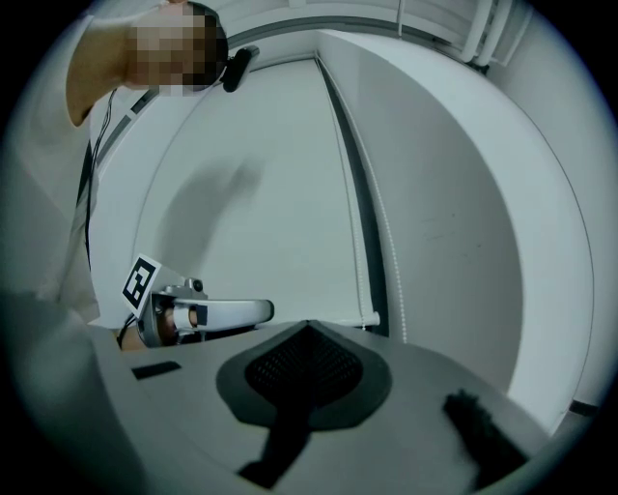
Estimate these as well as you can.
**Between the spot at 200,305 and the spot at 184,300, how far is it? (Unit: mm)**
It's about 19 mm.

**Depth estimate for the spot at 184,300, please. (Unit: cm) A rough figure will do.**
Approximately 12 cm.

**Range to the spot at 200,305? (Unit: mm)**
Approximately 118 mm.

